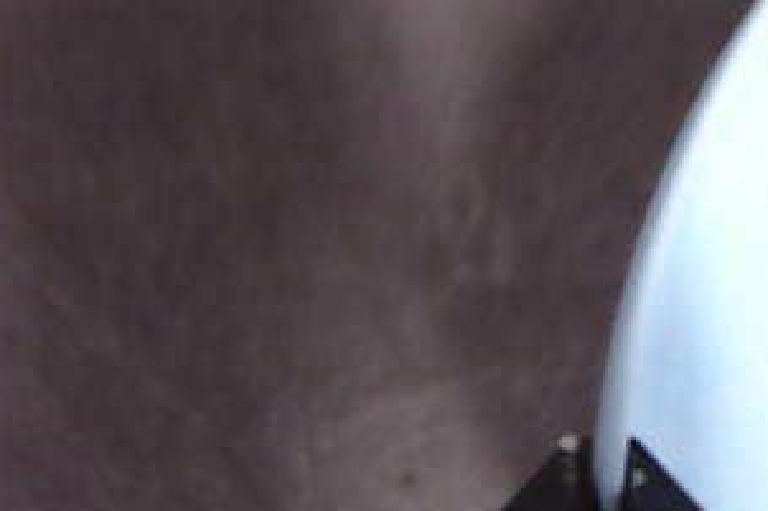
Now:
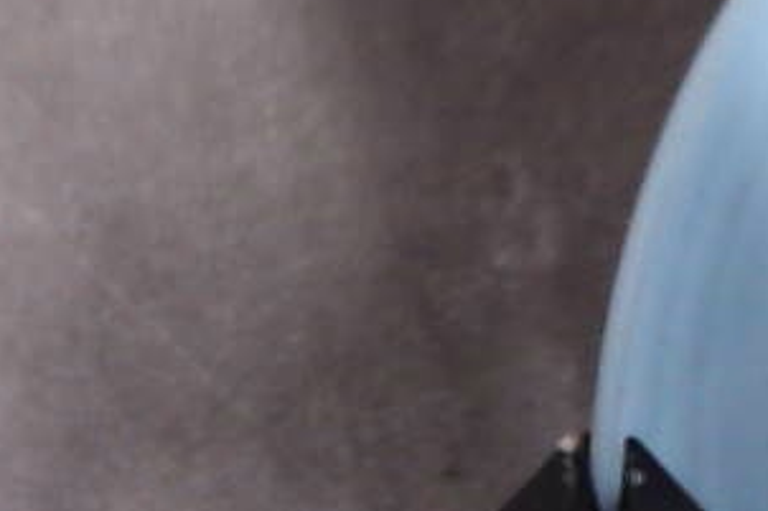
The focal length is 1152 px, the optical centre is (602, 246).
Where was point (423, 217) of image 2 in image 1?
[383, 232]
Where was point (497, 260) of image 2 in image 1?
[454, 276]
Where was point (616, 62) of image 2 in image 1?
[571, 90]
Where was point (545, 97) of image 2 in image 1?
[503, 120]
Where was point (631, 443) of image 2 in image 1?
on the gripper
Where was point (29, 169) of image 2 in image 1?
out of view
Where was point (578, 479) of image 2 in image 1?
on the gripper
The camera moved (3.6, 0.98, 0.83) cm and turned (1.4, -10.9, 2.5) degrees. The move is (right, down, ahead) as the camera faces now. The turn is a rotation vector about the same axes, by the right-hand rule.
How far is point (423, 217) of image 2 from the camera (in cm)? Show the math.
In image 1: (383, 232)
Lens distortion: small
With the camera's turn undone = (383, 232) rotated by (-1.4, 10.9, -2.5) degrees = (605, 265)
Parallax in x = 605 − 423 = 182 px
Pixels from centre = 605 − 602 = 3 px
Depth = (focal length × move right − pixels from centre × move ahead) / parallax = (1152 × 3.6 − 3 × 0.83) / 182 = (4147.2 − 2.49) / 182 = 4144.71 / 182 = 22.8 cm
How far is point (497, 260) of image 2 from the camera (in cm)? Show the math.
In image 1: (454, 276)
Lens distortion: small
With the camera's turn undone = (454, 276) rotated by (-1.4, 10.9, -2.5) degrees = (676, 306)
Parallax in x = 676 − 497 = 179 px
Pixels from centre = 676 − 602 = 74 px
Depth = (focal length × move right − pixels from centre × move ahead) / parallax = (1152 × 3.6 − 74 × 0.83) / 179 = (4147.2 − 61.42) / 179 = 4085.78 / 179 = 22.8 cm
